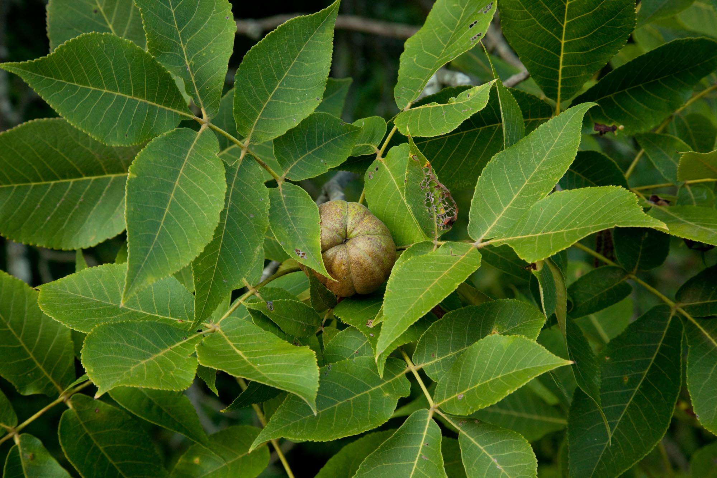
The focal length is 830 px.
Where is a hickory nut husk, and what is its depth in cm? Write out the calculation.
Pixel: (354, 248)
Opposite edges: (342, 201), (365, 293)
Apparent size = √((365 − 342)² + (293 − 201)²) = 95 px
True size ≈ 4.3 cm
Distance from the camera = focal length × true size / apparent size = 830 × 4.3 / 95 = 37.6 cm
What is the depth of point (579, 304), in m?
0.424
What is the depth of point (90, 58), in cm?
33.6
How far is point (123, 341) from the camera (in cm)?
34.1
